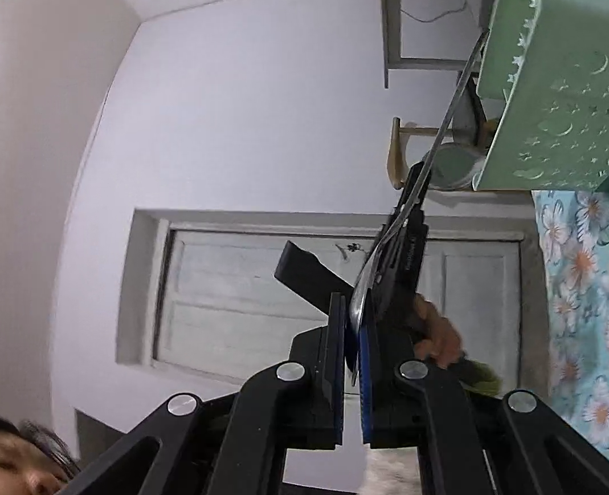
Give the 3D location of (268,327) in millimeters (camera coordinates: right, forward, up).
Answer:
(-192, 1776, -412)

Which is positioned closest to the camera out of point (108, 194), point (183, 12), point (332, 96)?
point (332, 96)

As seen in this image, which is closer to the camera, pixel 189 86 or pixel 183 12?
pixel 189 86

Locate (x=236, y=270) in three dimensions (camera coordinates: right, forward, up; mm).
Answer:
(-369, 1882, -124)

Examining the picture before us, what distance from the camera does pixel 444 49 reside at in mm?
1568

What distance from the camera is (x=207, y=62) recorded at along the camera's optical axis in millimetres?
1960

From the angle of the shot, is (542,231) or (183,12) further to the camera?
(183,12)

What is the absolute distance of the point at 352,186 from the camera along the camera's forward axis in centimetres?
153.4

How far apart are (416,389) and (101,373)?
2159 millimetres

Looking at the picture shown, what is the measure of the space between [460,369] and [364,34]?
6.424ft

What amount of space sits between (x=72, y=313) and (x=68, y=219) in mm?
634

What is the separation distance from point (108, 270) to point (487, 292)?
6.705 feet

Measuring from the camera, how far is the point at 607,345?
0.217m

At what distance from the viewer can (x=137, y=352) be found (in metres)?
1.832

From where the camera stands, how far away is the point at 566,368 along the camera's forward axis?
0.938 ft

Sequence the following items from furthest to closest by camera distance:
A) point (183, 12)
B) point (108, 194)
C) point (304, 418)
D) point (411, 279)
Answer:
point (183, 12), point (108, 194), point (411, 279), point (304, 418)

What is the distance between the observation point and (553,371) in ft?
1.036

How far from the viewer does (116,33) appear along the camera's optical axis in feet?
6.974

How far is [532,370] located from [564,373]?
131.5cm

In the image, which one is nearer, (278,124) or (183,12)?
(278,124)

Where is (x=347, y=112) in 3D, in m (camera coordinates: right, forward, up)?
(0.201, 1.621, 0.662)

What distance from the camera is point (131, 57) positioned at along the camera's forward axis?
7.281ft

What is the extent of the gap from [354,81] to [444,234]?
0.908 meters
